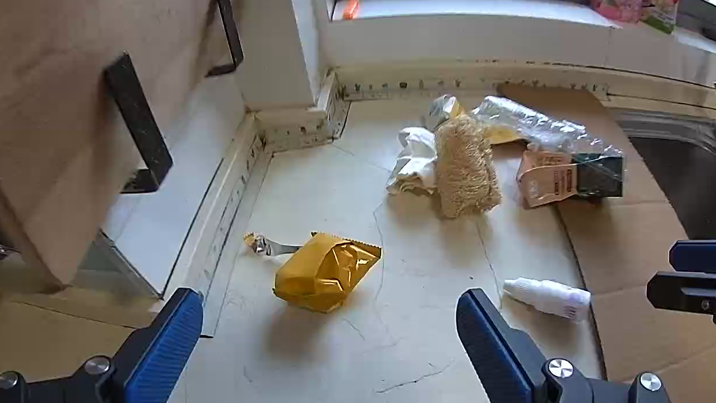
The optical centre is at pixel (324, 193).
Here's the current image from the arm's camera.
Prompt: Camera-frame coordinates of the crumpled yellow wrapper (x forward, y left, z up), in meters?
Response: 0.261, 0.000, -0.057

